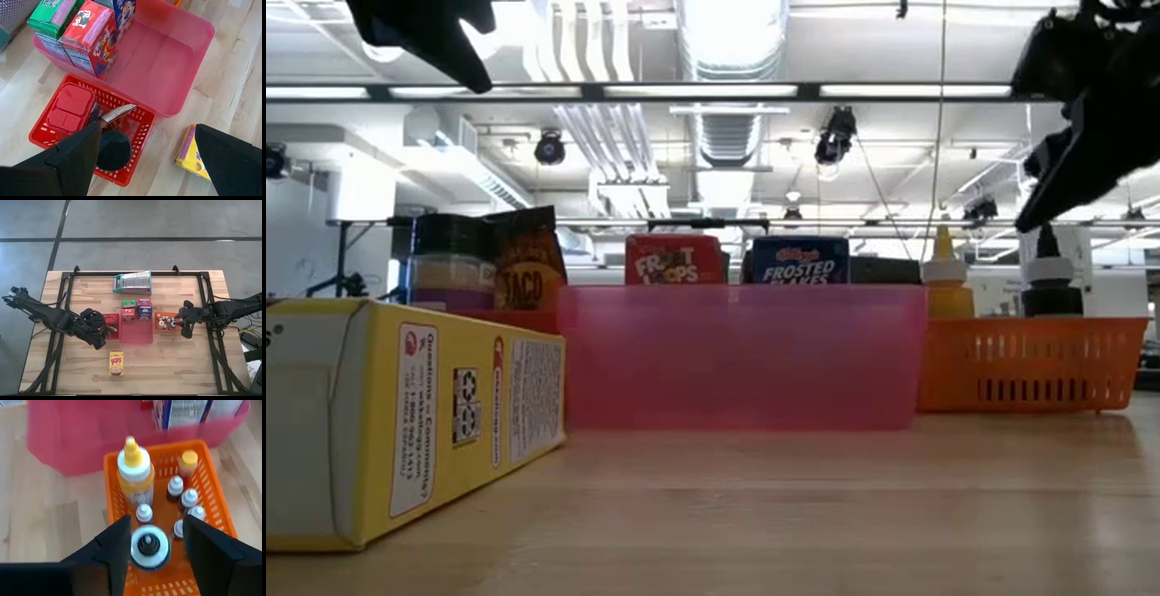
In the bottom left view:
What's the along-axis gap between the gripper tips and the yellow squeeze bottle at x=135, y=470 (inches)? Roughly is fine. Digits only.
2
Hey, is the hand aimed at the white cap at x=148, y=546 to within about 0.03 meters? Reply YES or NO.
NO
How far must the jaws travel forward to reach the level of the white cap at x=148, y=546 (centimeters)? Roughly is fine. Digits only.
4
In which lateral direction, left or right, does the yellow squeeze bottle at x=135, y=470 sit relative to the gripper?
left
